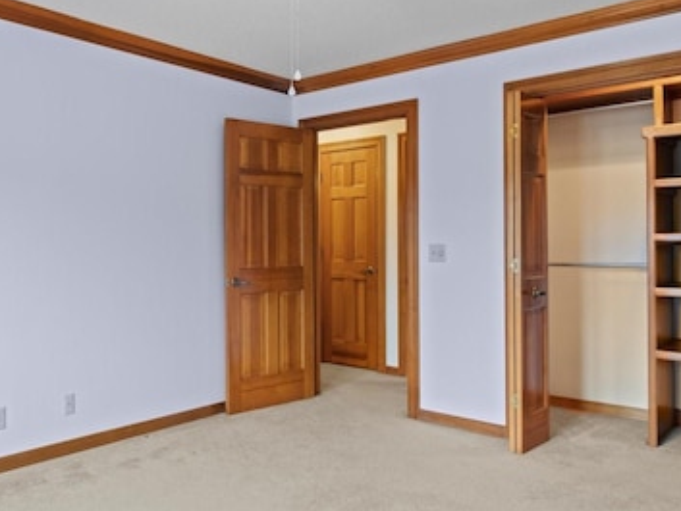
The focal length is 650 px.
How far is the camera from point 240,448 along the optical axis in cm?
385

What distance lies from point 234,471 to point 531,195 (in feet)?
7.97

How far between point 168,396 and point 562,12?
3310 mm

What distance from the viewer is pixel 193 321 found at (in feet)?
14.5

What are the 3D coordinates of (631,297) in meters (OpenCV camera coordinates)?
(1.98, 0.29, 4.93)

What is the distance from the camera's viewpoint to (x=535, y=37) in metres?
4.08

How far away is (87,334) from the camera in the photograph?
3.71m

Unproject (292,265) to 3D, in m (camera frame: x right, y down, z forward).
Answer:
(-0.38, 0.07, 5.01)

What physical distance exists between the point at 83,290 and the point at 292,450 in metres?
1.54

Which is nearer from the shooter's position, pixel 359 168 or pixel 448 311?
pixel 448 311

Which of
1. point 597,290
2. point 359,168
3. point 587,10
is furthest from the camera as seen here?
point 359,168

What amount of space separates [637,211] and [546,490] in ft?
7.56

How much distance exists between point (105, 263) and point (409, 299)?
2.09 metres

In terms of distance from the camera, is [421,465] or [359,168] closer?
[421,465]

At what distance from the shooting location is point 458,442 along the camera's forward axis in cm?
415

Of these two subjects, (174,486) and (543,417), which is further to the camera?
(543,417)

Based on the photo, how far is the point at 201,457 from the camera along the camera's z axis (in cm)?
365

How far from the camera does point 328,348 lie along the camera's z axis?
6571 mm

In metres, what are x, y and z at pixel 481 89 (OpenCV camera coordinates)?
(0.88, -1.07, 4.35)

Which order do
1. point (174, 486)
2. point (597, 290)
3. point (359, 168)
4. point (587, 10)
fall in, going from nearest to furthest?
point (174, 486) → point (587, 10) → point (597, 290) → point (359, 168)

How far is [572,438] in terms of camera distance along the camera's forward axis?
4.35 metres

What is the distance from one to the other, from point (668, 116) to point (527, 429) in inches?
85.0

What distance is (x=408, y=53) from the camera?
14.8 ft
